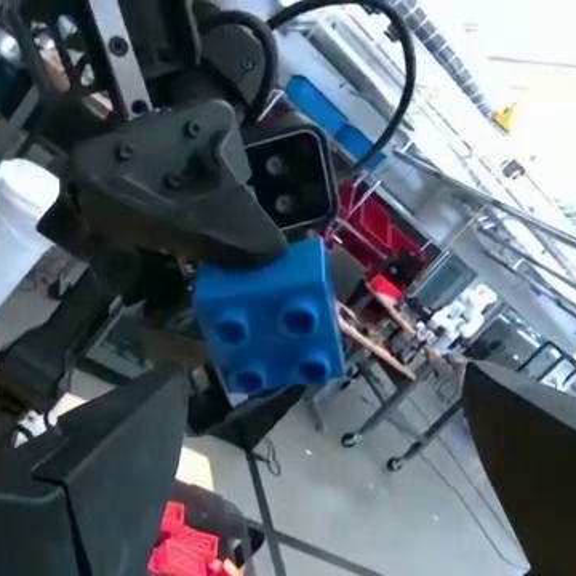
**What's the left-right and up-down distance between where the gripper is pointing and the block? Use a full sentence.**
The lateral and vertical move bringing the gripper in line with the block is 1.3 centimetres left and 0.4 centimetres up.

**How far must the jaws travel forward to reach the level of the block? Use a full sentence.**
The gripper's remaining advance to be level with the block is 1.8 centimetres.

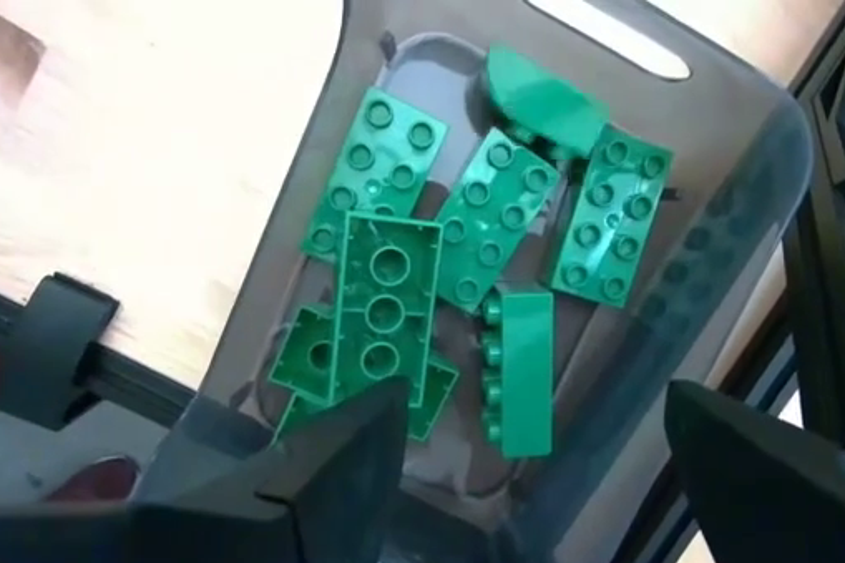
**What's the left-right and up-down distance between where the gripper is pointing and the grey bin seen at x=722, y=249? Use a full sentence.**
The lateral and vertical move bringing the gripper in line with the grey bin seen at x=722, y=249 is 8.0 centimetres right and 0.1 centimetres up.

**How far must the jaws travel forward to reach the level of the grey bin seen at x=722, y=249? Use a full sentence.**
The gripper's remaining advance to be level with the grey bin seen at x=722, y=249 is 10.9 centimetres.

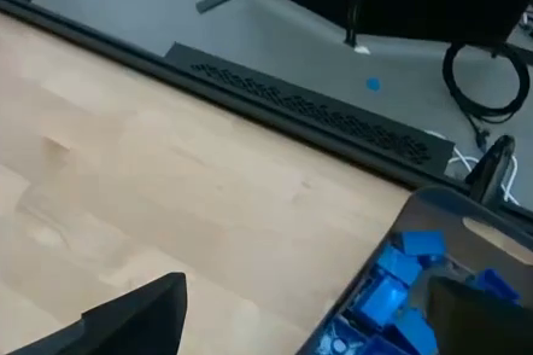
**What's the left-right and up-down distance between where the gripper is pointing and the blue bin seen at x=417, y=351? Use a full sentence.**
The lateral and vertical move bringing the gripper in line with the blue bin seen at x=417, y=351 is 9.1 centimetres right and 12.8 centimetres down.

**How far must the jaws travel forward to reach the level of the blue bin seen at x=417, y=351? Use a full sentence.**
The gripper's remaining advance to be level with the blue bin seen at x=417, y=351 is 12.8 centimetres.

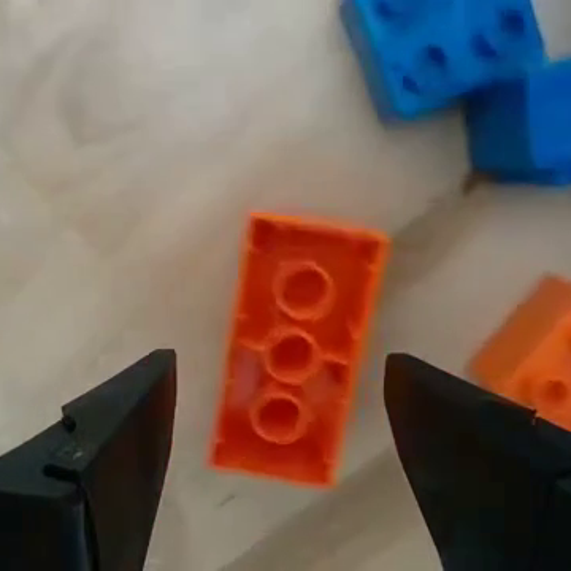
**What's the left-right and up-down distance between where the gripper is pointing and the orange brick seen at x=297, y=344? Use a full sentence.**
The lateral and vertical move bringing the gripper in line with the orange brick seen at x=297, y=344 is 0.6 centimetres right and 0.3 centimetres up.

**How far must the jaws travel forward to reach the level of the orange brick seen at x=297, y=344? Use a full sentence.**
The gripper's remaining advance to be level with the orange brick seen at x=297, y=344 is 1.1 centimetres.

